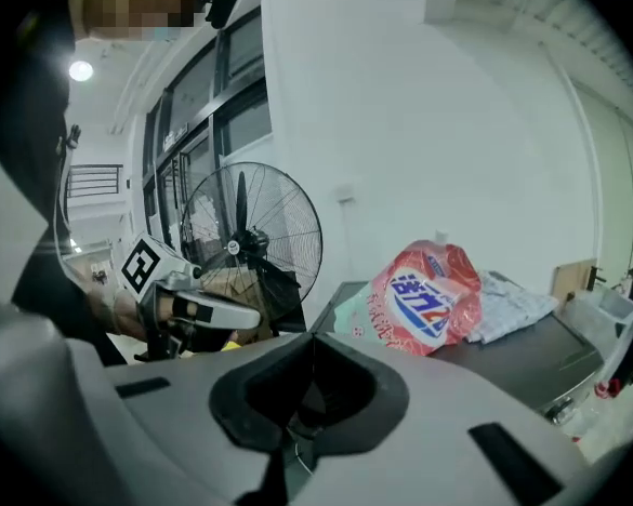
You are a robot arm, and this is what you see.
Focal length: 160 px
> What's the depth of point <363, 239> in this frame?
86.5 centimeters.
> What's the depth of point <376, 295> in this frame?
27.6 centimeters.
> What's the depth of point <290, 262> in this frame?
83.6 centimeters.
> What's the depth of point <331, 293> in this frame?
100.1 centimeters.
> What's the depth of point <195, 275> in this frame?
20.7 centimeters.
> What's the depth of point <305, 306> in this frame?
109.9 centimeters.
